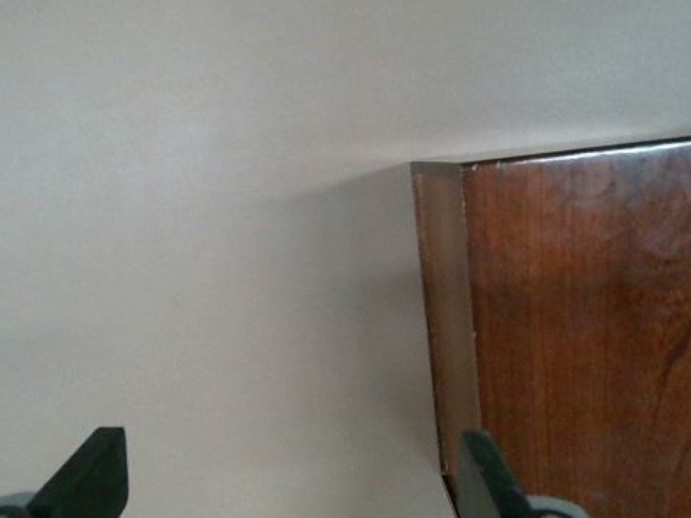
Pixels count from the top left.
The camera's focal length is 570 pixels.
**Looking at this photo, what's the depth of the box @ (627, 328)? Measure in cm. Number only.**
38.2

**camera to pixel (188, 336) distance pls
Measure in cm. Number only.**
59.4

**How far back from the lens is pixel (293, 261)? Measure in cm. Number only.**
58.3

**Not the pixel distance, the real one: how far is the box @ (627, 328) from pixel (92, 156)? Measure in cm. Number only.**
50.1

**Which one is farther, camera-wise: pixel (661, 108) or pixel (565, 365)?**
pixel (661, 108)

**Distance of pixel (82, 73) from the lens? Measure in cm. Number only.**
54.3

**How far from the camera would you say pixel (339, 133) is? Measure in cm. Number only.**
56.1

